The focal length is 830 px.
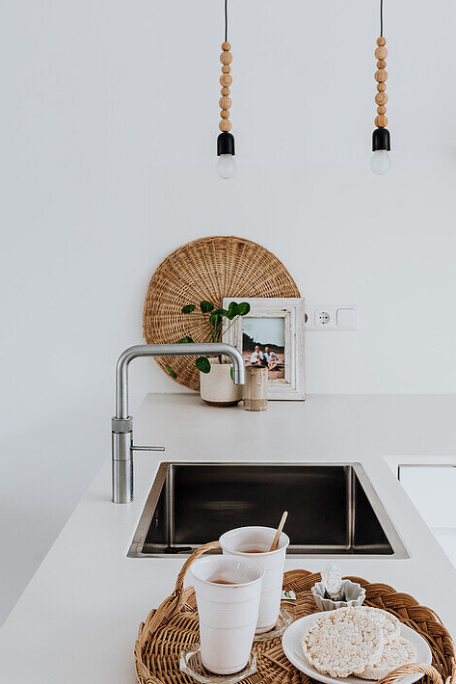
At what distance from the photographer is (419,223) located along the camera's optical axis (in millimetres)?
2540

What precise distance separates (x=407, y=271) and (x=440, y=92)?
1.77ft

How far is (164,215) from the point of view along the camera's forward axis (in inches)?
101

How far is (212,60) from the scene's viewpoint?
2527 mm

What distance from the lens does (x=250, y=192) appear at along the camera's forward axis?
2555 millimetres

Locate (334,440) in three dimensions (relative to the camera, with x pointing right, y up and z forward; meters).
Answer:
(0.25, -0.24, 1.97)

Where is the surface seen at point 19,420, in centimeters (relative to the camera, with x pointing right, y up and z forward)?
(-65, -25, 265)

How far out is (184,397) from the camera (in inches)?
102

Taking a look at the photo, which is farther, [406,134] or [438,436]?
[406,134]

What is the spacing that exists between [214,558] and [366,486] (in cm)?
72

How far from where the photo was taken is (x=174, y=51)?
2532 millimetres

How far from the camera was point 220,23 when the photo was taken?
2514mm

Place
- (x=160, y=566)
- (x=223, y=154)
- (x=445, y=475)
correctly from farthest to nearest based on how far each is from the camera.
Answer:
(x=223, y=154) → (x=445, y=475) → (x=160, y=566)

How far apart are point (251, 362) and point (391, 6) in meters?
1.14

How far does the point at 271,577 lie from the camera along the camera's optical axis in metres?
1.01

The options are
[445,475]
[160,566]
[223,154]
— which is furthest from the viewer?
[223,154]

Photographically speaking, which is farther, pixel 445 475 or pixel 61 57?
pixel 61 57

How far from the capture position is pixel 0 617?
268 cm

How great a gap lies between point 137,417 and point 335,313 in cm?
71

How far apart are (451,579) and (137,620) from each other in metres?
0.45

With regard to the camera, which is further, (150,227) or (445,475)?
(150,227)

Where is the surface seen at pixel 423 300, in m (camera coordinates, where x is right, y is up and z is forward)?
(0.61, 0.13, 2.56)

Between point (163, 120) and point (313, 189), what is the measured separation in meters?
0.50
